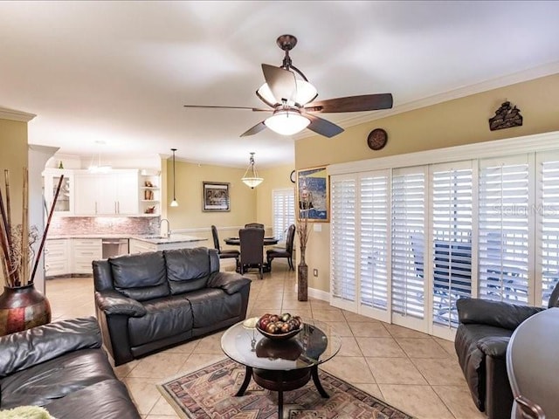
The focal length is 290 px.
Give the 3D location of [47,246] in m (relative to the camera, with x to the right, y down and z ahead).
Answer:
(-4.80, 0.77, 5.97)

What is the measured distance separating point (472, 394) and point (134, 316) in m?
2.87

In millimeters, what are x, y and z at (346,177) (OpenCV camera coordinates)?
(950, -453, 4098)

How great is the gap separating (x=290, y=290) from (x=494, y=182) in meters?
3.49

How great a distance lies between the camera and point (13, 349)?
1.82 meters

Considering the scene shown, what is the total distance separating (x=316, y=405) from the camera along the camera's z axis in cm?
211

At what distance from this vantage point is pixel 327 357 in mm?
2020

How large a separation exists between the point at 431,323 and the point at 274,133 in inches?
135

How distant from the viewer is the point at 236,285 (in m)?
3.57

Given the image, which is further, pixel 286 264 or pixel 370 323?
pixel 286 264

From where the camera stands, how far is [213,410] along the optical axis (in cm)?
206

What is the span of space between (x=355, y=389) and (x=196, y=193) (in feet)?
19.8

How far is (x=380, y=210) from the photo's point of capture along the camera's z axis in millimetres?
3693

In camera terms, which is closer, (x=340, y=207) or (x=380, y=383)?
(x=380, y=383)

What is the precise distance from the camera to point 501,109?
110 inches

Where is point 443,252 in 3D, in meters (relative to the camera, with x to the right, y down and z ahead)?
(1.80, 0.48, 3.17)

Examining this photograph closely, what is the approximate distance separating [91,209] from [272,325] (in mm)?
6093

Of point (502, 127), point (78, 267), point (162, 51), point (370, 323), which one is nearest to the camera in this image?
point (162, 51)

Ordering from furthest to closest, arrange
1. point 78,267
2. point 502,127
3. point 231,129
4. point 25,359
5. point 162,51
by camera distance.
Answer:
point 78,267 → point 231,129 → point 502,127 → point 162,51 → point 25,359

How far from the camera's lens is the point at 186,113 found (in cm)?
368

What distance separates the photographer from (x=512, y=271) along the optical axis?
2.72m

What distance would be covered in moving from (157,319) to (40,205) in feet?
8.92

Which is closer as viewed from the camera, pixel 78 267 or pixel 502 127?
pixel 502 127
